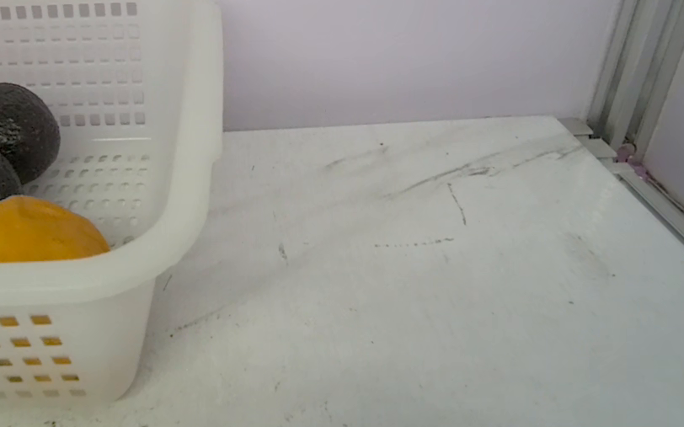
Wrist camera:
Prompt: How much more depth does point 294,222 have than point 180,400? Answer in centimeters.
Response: About 9.2 cm.

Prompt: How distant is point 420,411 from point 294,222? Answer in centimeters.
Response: About 11.9 cm.

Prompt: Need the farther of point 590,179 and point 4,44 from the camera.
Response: Point 590,179.

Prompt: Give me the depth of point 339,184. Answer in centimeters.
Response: About 36.1 cm.

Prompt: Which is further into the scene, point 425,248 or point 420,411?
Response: Point 425,248.

